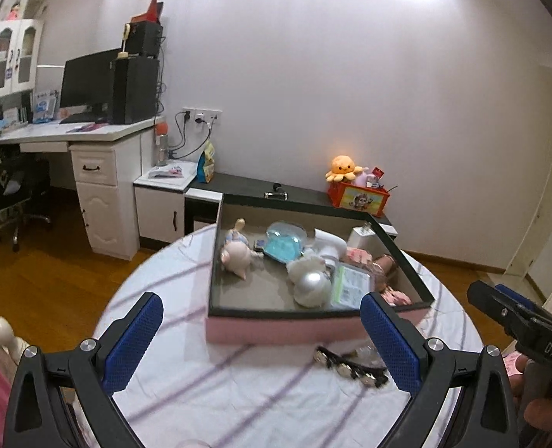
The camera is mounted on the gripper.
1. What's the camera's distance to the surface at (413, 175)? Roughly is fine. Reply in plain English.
The surface at (413, 175) lies at roughly 145 cm from the camera.
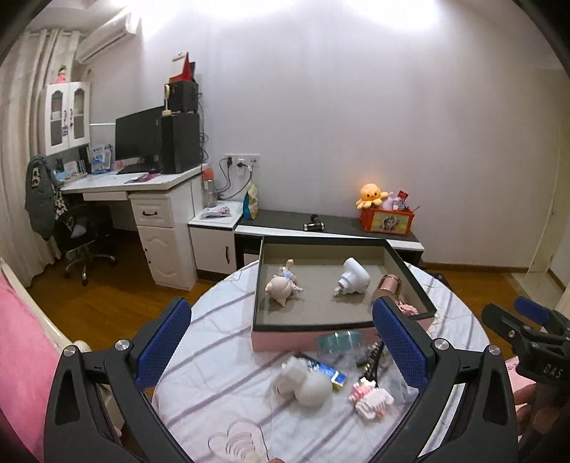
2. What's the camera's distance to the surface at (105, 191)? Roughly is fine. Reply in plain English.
The surface at (105, 191) lies at roughly 105 cm from the camera.
